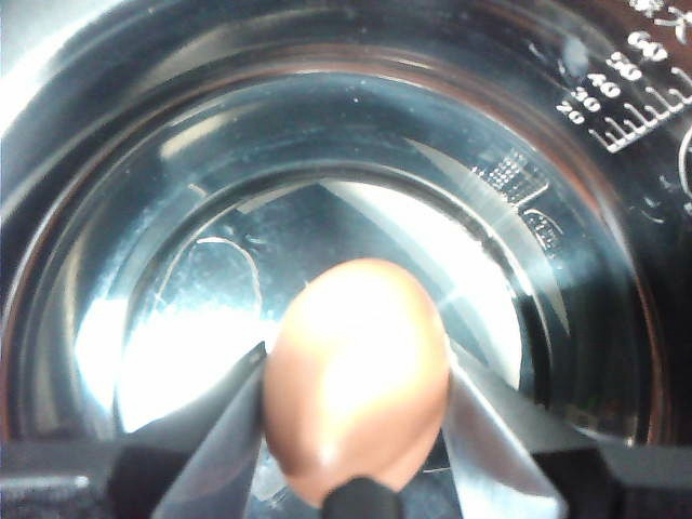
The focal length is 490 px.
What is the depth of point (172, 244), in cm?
17.5
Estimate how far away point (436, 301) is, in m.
0.182
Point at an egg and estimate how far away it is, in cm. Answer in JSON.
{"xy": [357, 378], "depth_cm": 10.1}
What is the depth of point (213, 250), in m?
0.183
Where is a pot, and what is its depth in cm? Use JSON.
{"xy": [131, 142], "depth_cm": 14.5}
